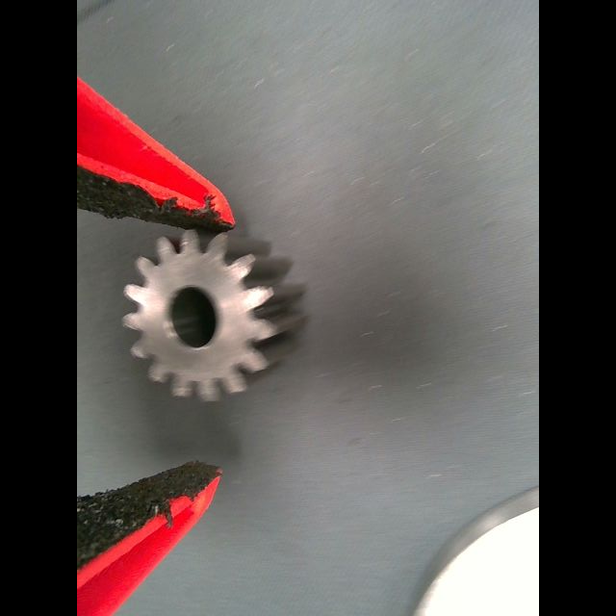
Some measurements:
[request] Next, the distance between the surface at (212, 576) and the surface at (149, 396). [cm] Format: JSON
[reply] {"value_cm": 6.8}
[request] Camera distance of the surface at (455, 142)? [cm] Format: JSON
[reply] {"value_cm": 8.9}
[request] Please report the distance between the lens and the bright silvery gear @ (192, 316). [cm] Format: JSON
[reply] {"value_cm": 9.3}
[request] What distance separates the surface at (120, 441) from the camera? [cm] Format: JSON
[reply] {"value_cm": 13.8}
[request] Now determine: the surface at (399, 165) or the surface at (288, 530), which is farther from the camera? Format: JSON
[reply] {"value": "surface at (288, 530)"}
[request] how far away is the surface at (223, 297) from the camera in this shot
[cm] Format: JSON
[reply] {"value_cm": 8.6}
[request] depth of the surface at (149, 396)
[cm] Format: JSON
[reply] {"value_cm": 13.0}
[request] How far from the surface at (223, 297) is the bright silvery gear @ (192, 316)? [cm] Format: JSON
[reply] {"value_cm": 1.2}
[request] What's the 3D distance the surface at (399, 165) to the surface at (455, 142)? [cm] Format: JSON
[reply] {"value_cm": 1.4}
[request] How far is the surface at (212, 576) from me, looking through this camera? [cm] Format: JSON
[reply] {"value_cm": 13.1}
